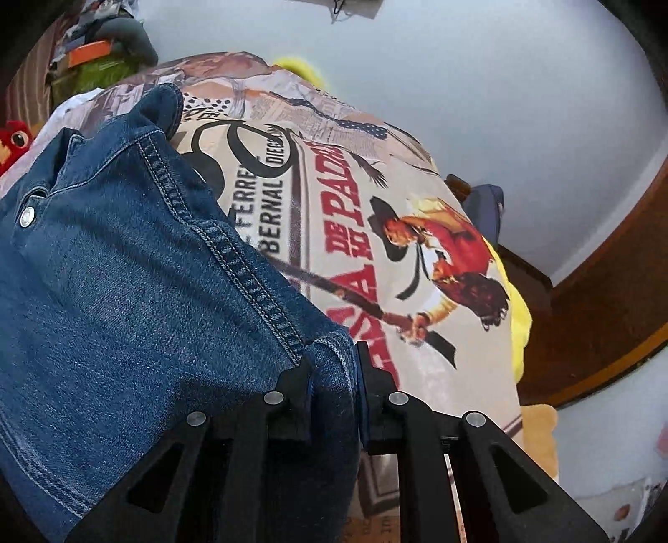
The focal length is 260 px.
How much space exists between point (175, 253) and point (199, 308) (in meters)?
0.028

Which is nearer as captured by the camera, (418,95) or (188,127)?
(188,127)

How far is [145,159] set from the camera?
0.100 m

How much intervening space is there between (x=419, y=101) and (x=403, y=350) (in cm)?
118.3

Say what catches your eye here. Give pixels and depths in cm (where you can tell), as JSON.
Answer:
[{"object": "white wall", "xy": [501, 84]}, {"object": "denim jacket", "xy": [125, 293], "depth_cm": 7.8}, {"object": "sheet", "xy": [355, 201], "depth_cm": 19.3}]

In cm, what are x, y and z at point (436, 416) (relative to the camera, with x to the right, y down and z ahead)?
(3.2, 4.3, 7.0)

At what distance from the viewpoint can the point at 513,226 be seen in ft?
4.195

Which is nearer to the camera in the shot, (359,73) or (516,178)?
(359,73)

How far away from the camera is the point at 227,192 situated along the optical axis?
0.137m

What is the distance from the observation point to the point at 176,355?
0.076m

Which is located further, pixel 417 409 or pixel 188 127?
pixel 188 127

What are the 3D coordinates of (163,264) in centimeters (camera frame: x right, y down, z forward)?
(-7.2, -0.7, 9.0)

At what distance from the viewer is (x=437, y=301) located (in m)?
0.180

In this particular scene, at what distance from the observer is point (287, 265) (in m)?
0.136

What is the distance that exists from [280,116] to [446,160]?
42.99 inches

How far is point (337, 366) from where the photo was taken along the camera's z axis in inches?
3.42

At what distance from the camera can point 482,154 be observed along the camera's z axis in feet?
3.332

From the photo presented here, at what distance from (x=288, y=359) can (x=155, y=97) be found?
19.4 cm
